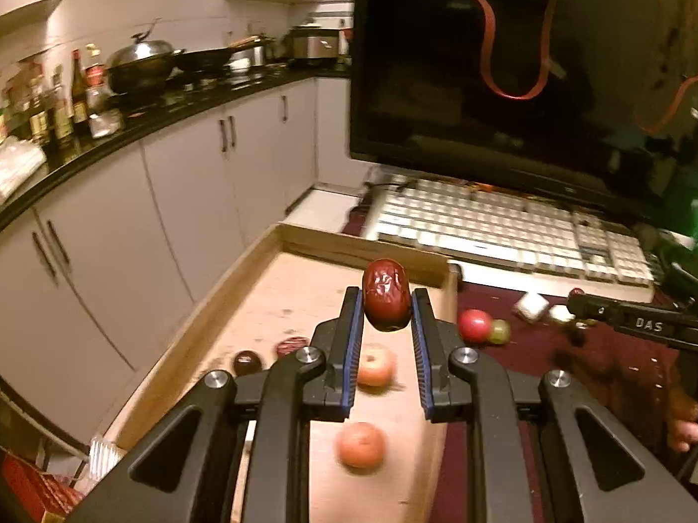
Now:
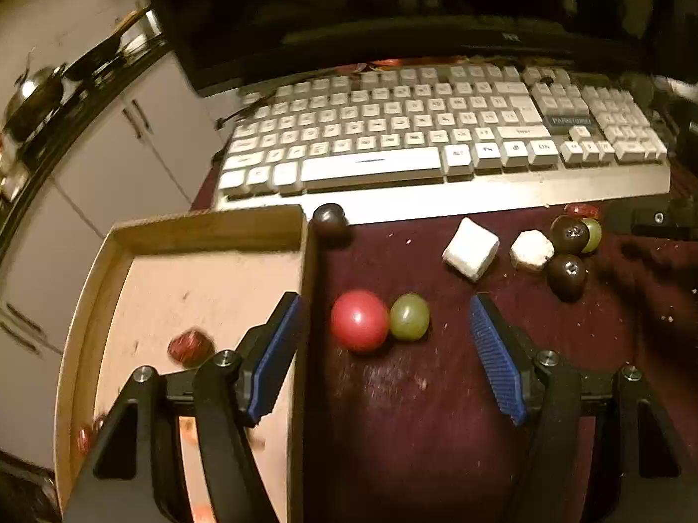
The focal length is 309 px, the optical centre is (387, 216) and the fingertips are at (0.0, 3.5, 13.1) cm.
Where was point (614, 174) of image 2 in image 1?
[613, 288]
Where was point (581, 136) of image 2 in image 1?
[597, 262]
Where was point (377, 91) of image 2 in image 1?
[486, 205]
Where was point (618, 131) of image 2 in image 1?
[622, 262]
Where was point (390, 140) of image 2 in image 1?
[492, 239]
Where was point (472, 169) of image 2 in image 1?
[534, 267]
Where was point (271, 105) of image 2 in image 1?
[415, 190]
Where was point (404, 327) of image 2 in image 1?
[497, 335]
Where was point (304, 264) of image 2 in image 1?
[452, 290]
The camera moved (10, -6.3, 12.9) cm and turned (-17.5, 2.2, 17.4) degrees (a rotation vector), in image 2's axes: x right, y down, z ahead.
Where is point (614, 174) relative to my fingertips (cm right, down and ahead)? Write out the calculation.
Same point in image 1: (613, 288)
Lens distortion: too large to triangulate
Estimated depth: about 21.6 cm
Right of the camera: about 20.0 cm
Down from the camera: about -3.7 cm
Offset = (right, down, depth) - fingertips = (20.0, -3.7, 21.6) - (0.0, 3.5, 13.1) = (20.0, -7.2, 8.5) cm
Between the fingers? no
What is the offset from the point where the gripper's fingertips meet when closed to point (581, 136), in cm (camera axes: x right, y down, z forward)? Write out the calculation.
Same point in image 1: (597, 262)
Lens distortion: too large to triangulate
Estimated depth: about 21.9 cm
Right of the camera: about 16.5 cm
Down from the camera: about -6.8 cm
Offset = (right, down, depth) - fingertips = (16.5, -6.8, 21.9) - (0.0, 3.5, 13.1) = (16.5, -10.3, 8.8) cm
Between the fingers? no
